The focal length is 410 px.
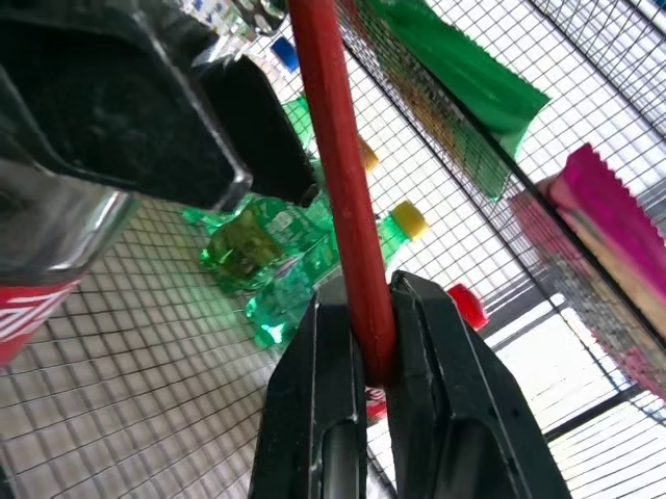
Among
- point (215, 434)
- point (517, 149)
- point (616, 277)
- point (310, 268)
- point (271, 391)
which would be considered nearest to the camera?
point (271, 391)

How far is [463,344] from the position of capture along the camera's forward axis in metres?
0.07

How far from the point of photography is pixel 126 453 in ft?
0.60

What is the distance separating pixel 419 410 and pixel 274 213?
24.5 centimetres

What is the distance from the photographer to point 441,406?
0.06m

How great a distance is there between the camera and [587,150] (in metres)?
0.13

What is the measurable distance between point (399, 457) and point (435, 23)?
6.37 inches

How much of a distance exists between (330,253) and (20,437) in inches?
7.78

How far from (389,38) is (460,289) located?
0.479 ft

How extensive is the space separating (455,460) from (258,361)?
0.860 feet

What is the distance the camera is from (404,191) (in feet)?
2.33

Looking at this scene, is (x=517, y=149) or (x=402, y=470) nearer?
(x=402, y=470)

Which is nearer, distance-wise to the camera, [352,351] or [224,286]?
[352,351]

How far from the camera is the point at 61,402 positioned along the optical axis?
173 mm

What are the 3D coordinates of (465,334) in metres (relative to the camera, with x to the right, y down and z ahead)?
(0.024, 0.015, 0.071)

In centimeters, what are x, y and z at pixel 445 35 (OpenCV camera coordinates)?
(4.7, -8.6, 16.3)

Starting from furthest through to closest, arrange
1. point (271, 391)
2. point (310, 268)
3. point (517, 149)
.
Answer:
point (310, 268), point (517, 149), point (271, 391)

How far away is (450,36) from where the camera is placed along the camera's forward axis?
163 mm

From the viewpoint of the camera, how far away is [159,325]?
24.9cm

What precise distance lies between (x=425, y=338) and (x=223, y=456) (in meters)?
0.20

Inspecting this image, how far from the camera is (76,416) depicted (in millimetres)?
174

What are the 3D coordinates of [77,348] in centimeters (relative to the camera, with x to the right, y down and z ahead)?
(-11.9, 4.7, 19.5)
